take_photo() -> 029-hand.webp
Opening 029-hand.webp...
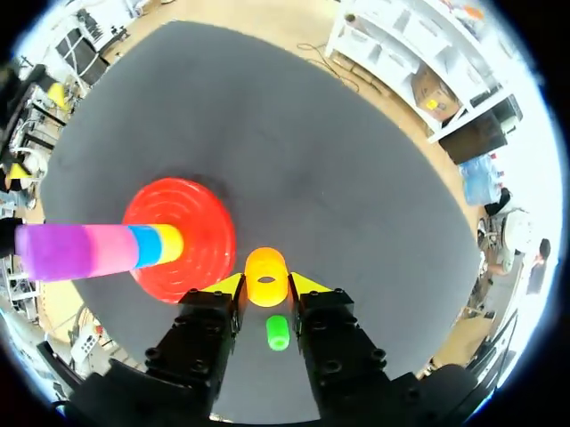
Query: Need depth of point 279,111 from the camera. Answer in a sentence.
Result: Seen from the camera, point 279,111 lies at a depth of 10.2 inches.
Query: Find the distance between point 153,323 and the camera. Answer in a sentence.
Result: The z-distance from the camera to point 153,323 is 8.7 inches.
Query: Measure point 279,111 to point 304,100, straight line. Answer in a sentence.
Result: The direct distance between point 279,111 and point 304,100 works out to 2.0 inches.
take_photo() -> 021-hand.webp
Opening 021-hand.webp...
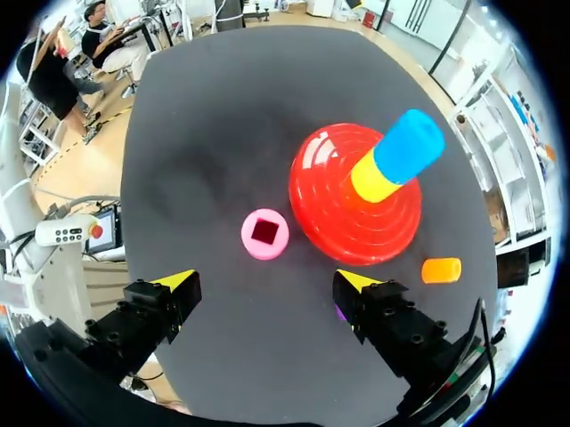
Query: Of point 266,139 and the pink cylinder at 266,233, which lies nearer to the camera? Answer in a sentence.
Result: Of point 266,139 and the pink cylinder at 266,233, nearest the camera position is the pink cylinder at 266,233.
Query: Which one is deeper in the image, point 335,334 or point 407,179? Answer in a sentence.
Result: Looking at point 407,179 and point 335,334, the one further back is point 335,334.
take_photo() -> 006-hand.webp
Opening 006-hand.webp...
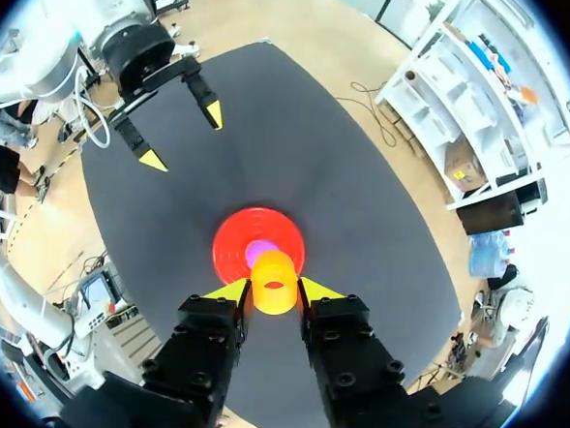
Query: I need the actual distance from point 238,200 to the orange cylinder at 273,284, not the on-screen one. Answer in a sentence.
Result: The actual distance between point 238,200 and the orange cylinder at 273,284 is close to 12.4 inches.
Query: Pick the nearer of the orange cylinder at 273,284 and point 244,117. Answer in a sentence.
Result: Of the orange cylinder at 273,284 and point 244,117, the lower depth value goes to the orange cylinder at 273,284.
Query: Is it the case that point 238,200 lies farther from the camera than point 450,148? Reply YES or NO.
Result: NO
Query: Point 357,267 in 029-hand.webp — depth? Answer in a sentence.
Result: The estimated depth of point 357,267 in 029-hand.webp from the camera is 9.7 inches.
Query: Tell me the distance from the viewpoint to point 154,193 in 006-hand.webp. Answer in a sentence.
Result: As far as I can tell, point 154,193 in 006-hand.webp is 14.5 inches from the camera.
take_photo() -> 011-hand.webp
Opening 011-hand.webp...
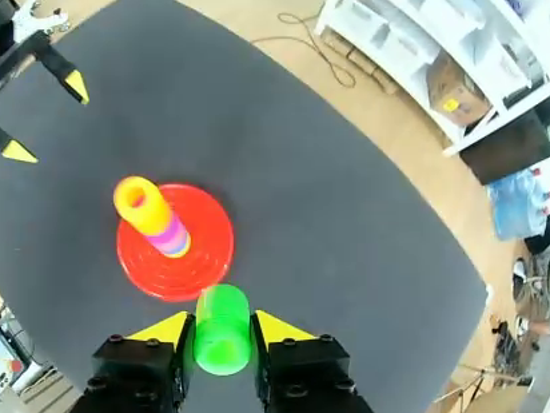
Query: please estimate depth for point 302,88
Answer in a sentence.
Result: From where the picture was taken, point 302,88 is about 19.9 inches away.
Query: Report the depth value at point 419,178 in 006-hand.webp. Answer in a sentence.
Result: Point 419,178 in 006-hand.webp is at a depth of 51.9 inches.
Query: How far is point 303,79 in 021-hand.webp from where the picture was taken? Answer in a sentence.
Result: Point 303,79 in 021-hand.webp has a depth from the camera of 10.2 inches.
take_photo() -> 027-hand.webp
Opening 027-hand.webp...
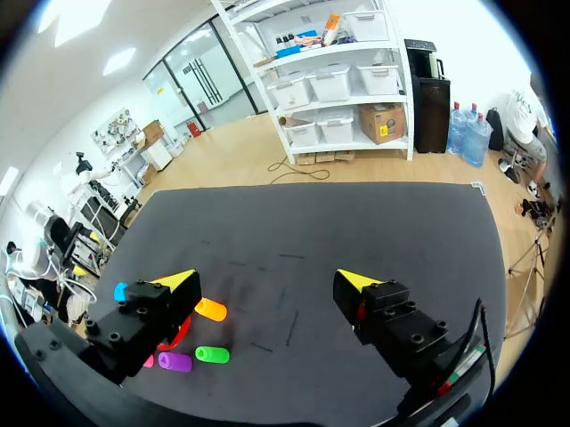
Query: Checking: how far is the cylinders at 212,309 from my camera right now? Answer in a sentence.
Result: The depth of the cylinders at 212,309 is 10.0 inches.
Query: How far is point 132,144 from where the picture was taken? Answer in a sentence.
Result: The estimated depth of point 132,144 from the camera is 138.6 inches.
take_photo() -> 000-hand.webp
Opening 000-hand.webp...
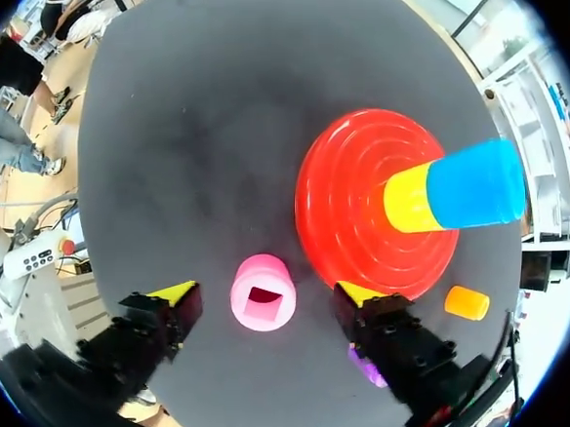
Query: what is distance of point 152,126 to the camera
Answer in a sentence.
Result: Point 152,126 lies at roughly 5.9 inches from the camera.
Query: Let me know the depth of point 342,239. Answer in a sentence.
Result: Looking through the camera, point 342,239 is about 5.3 inches away.
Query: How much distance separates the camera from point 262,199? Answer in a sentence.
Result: The estimated depth of point 262,199 from the camera is 6.1 inches.
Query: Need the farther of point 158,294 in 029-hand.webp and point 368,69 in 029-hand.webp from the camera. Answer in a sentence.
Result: When point 158,294 in 029-hand.webp and point 368,69 in 029-hand.webp are compared by camera distance, the farther is point 368,69 in 029-hand.webp.
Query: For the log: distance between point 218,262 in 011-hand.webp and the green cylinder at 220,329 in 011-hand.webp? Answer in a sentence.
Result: The distance from point 218,262 in 011-hand.webp to the green cylinder at 220,329 in 011-hand.webp is 11.7 inches.
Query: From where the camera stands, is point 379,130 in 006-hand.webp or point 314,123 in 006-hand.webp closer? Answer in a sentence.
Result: Checking point 379,130 in 006-hand.webp against point 314,123 in 006-hand.webp, the one with less depth is point 314,123 in 006-hand.webp.
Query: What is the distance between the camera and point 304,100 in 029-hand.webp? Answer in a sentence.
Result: The range from the camera to point 304,100 in 029-hand.webp is 10.4 inches.
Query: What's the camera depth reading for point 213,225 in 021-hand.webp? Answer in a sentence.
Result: As far as I can tell, point 213,225 in 021-hand.webp is 7.5 inches from the camera.
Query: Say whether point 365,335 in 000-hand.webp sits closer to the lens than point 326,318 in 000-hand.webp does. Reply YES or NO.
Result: YES
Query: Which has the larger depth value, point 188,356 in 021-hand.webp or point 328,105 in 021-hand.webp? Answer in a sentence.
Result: Checking point 188,356 in 021-hand.webp against point 328,105 in 021-hand.webp, the farther from the camera turns out to be point 328,105 in 021-hand.webp.
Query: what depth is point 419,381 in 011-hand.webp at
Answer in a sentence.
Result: The estimated depth of point 419,381 in 011-hand.webp from the camera is 17.6 inches.
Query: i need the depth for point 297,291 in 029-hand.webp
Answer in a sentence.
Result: The depth at point 297,291 in 029-hand.webp is 3.6 inches.
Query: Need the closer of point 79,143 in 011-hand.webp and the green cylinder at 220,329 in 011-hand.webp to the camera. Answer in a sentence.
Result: From the camera's viewpoint, the closer of point 79,143 in 011-hand.webp and the green cylinder at 220,329 in 011-hand.webp is the green cylinder at 220,329 in 011-hand.webp.
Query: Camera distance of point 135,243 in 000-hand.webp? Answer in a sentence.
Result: The range from the camera to point 135,243 in 000-hand.webp is 5.6 inches.
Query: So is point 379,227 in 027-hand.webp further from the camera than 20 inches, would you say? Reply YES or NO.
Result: NO
